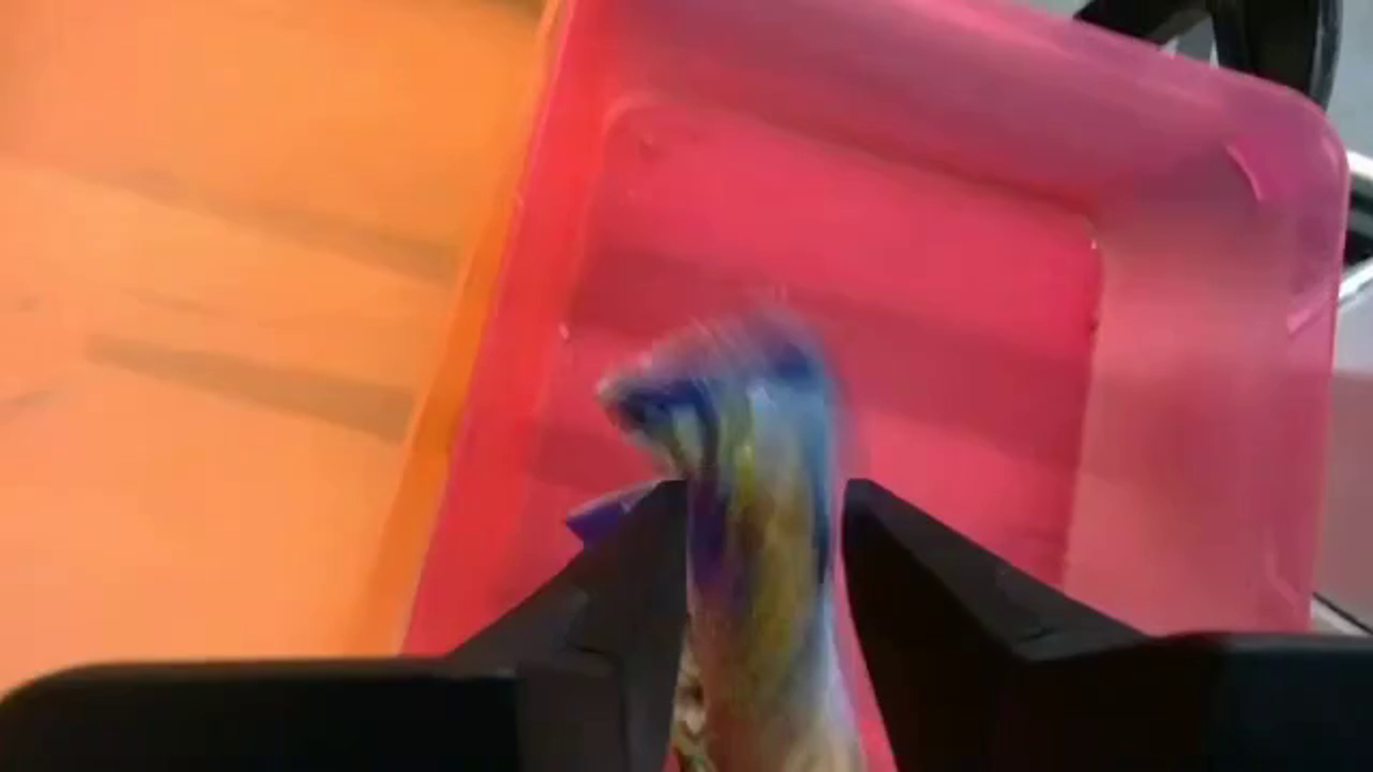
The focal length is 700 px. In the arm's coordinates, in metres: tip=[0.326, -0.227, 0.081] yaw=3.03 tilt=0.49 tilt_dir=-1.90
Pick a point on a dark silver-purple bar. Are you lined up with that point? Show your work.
Dark silver-purple bar: pixel (747, 440)
Where the gripper would land: (761, 504)
Offset right in the image ≈ -0.002 m
Offset up in the image ≈ 0.010 m
Image right, in the arm's axes = (cos(yaw), sin(yaw)) = (cos(3.03), sin(3.03)) = (-0.994, 0.111)
Image up, in the arm's axes = (-sin(yaw), cos(yaw)) = (-0.111, -0.994)
Move = offset right × image right + offset up × image up = -0.002 × (-0.994, 0.111) + 0.010 × (-0.111, -0.994) = (0.001, -0.010) m
Goal = tip + move = (0.326, -0.227) + (0.001, -0.010) = (0.327, -0.237) m
Distance to move = √(0.001² + (-0.010)²) = 0.010 m
Lined up (within 0.02 m)? 0.010 < 0.02, so yes
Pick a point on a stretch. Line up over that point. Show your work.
Stretch: pixel (751, 575)
Where the gripper would land: (761, 504)
Offset right in the image ≈ -0.002 m
Offset up in the image ≈ -0.011 m
Image right, in the arm's axes = (cos(yaw), sin(yaw)) = (cos(3.03), sin(3.03)) = (-0.994, 0.111)
Image up, in the arm's axes = (-sin(yaw), cos(yaw)) = (-0.111, -0.994)
Move = offset right × image right + offset up × image up = -0.002 × (-0.994, 0.111) + (-0.011) × (-0.111, -0.994) = (0.003, 0.011) m
Goal = tip + move = (0.326, -0.227) + (0.003, 0.011) = (0.329, -0.216) m
Distance to move = √(0.003² + 0.011²) = 0.011 m
Lined up to begin with (within 0.02 m)? 0.011 < 0.02, so yes
